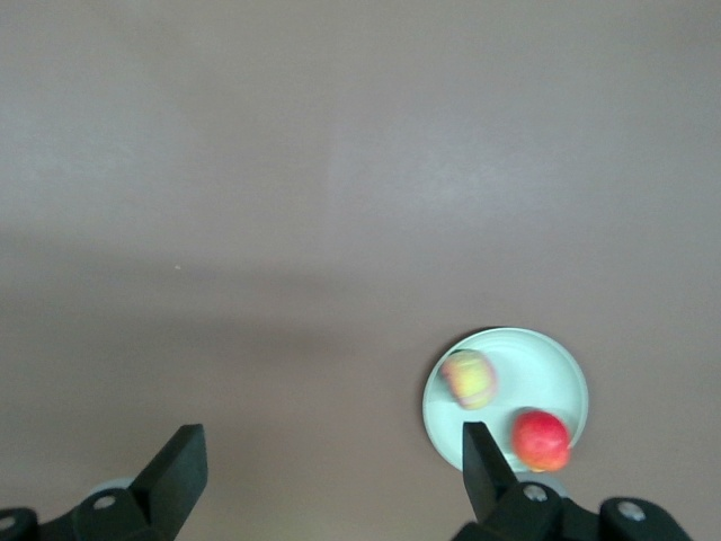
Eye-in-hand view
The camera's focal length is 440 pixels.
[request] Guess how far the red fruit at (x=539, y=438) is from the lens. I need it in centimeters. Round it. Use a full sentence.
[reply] The range from the camera to the red fruit at (x=539, y=438) is 56 cm.
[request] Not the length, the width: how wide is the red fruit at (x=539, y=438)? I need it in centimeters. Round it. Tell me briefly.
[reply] Width-wise, the red fruit at (x=539, y=438) comes in at 7 cm.
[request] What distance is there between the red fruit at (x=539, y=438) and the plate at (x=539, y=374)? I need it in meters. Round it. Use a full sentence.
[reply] Measured in 3D, the distance from the red fruit at (x=539, y=438) to the plate at (x=539, y=374) is 0.09 m.
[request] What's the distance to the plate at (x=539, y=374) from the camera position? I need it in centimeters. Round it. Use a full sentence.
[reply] In this image, the depth of the plate at (x=539, y=374) is roughly 62 cm.
